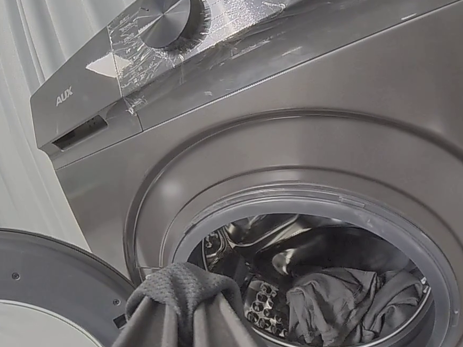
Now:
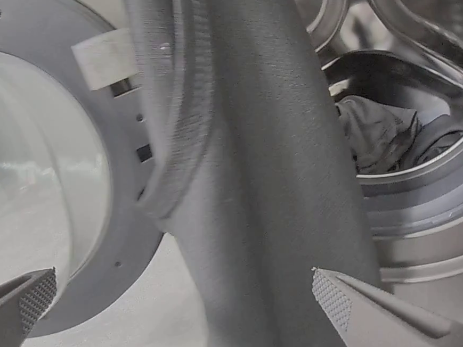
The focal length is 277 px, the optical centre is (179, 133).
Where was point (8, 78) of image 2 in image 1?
[29, 320]
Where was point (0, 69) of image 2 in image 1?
[21, 313]
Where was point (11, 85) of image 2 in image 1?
[32, 324]
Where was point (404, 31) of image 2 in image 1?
hidden
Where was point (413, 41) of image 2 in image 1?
hidden
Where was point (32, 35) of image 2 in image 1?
[44, 288]
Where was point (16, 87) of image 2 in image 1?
[36, 326]
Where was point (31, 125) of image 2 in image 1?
out of view
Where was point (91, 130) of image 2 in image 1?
out of view
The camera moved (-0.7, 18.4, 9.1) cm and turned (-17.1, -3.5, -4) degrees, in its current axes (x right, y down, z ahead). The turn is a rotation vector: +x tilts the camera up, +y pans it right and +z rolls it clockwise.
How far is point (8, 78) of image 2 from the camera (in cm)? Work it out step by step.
Same point in image 1: (29, 320)
Lens distortion: too large to triangulate
Estimated depth ~ 25.4 cm
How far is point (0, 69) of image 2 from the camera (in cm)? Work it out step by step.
Same point in image 1: (21, 313)
Lens distortion: too large to triangulate
Estimated depth ~ 25.0 cm
